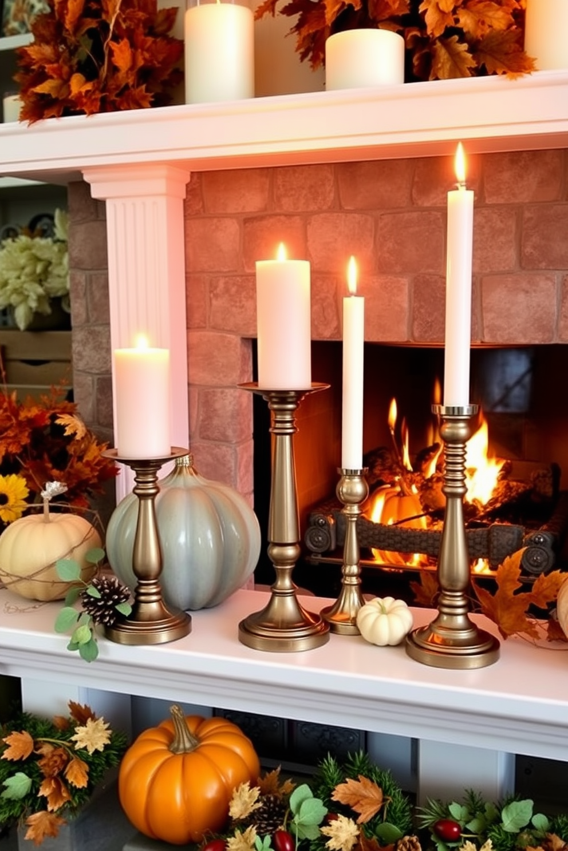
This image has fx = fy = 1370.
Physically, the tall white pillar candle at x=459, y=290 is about twenty-four centimetres in length.
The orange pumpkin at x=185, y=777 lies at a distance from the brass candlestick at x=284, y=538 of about twenty-five centimetres.
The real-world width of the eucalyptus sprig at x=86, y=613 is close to seven centimetres.
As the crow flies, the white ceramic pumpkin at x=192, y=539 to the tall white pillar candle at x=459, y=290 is forty centimetres.
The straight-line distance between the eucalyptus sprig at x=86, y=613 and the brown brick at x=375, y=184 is sixty centimetres.
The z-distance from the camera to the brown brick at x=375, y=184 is one hundred sixty centimetres.
